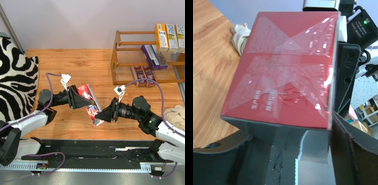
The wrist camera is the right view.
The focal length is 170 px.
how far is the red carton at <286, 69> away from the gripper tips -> 7.7 cm
